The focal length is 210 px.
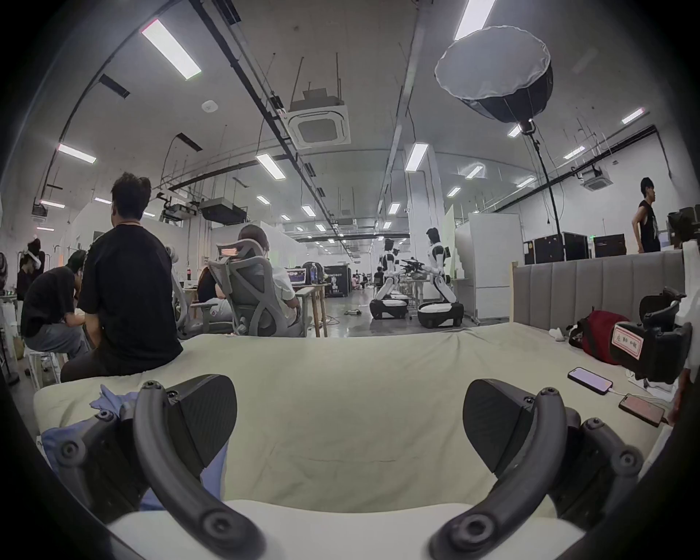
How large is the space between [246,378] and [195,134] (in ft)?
21.931

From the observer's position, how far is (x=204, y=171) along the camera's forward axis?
200.25 inches

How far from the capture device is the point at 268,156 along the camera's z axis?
141.71 inches

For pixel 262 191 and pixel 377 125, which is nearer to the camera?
pixel 377 125

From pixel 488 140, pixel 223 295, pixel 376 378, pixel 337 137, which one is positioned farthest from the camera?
pixel 488 140

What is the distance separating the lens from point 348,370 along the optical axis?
2.184 feet

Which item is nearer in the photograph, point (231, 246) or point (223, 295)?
point (231, 246)

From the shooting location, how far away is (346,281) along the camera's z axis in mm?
7102

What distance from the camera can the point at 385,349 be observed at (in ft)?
2.815

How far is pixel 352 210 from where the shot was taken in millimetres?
7719

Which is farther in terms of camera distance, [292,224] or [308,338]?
[292,224]

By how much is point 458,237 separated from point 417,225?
7.288 feet

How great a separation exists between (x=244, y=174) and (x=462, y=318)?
24.036ft

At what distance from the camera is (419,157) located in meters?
3.929

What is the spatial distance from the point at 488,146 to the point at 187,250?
10509mm

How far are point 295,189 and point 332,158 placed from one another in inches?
70.02

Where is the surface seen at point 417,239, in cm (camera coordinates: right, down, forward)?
(189.2, -116.5, 558.2)

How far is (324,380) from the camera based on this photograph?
1.953 feet

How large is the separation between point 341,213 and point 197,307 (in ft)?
23.216

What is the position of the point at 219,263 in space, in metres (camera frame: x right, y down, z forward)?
(-0.746, -0.101, 1.032)

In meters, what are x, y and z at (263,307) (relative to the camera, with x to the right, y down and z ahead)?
(-0.532, 0.166, 1.191)

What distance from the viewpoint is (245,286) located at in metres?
1.104

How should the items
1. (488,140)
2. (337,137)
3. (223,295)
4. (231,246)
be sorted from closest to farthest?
(231,246) → (223,295) → (337,137) → (488,140)
